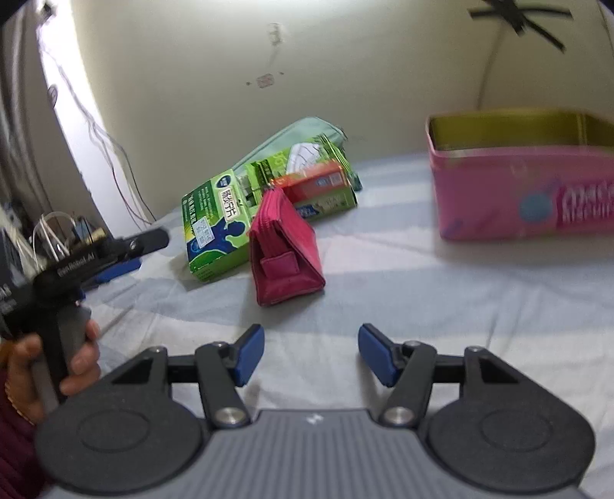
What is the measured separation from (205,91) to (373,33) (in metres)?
0.341

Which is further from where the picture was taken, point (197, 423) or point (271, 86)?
point (271, 86)

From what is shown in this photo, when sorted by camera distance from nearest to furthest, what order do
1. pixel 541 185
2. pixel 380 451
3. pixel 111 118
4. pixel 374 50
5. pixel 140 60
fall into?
pixel 380 451
pixel 541 185
pixel 374 50
pixel 140 60
pixel 111 118

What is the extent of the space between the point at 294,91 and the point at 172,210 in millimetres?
431

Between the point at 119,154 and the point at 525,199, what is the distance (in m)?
0.853

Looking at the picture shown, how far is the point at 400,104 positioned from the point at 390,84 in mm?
39

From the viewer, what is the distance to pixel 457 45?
0.329m

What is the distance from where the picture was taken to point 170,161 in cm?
58.4

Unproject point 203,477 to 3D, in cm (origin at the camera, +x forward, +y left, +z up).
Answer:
(3.7, 1.9, -3.7)

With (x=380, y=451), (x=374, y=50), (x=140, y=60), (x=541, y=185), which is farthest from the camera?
(x=140, y=60)

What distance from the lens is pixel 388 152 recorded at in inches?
18.93

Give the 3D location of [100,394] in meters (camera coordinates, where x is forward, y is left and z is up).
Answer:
(0.052, 0.055, -0.033)

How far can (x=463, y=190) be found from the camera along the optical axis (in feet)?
0.619

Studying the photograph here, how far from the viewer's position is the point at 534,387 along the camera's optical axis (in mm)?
55

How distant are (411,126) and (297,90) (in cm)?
21.4

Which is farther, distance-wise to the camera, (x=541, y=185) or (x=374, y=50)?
(x=374, y=50)

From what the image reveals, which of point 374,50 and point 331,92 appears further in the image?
point 331,92

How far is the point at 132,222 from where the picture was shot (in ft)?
2.372

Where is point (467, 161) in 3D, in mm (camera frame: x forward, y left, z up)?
(172, -107, 73)

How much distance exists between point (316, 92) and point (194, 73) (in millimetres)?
263

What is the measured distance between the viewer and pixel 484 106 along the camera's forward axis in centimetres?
38.1

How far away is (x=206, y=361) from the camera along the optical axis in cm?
8.1

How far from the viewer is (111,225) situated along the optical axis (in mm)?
708
